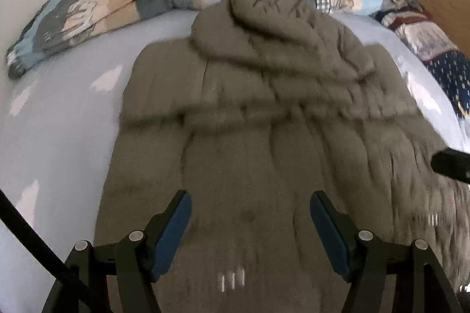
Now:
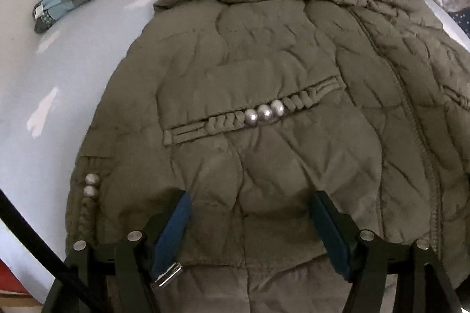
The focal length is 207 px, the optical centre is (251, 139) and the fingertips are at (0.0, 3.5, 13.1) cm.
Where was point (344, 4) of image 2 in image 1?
[313, 119]
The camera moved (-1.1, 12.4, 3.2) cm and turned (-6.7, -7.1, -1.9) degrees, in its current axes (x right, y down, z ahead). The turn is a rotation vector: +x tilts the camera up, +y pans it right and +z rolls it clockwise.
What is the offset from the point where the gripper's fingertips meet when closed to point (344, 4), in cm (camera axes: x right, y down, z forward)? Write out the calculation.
Same point in image 1: (313, 119)
Lens distortion: too large to triangulate
Depth ~ 20.5 cm
Right of the camera ~ 12.1 cm
Down from the camera ~ -17.5 cm
Offset = (right, down, depth) - fingertips = (12.1, -17.5, 20.5) - (0.0, 3.5, 13.1) = (12.1, -21.0, 7.4) cm
Is that point where the fingertips would close? no
